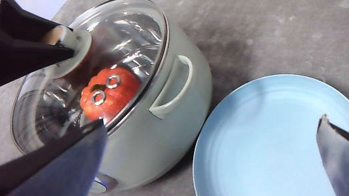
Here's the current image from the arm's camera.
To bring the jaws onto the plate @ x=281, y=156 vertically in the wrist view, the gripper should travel 15.0 centimeters down.
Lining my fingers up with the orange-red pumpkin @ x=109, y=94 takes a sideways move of 13.3 centimeters to the left.
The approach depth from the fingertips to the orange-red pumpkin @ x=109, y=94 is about 23.6 centimeters.
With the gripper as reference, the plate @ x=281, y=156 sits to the right.
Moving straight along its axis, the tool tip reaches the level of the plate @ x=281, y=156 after 17.4 centimeters.
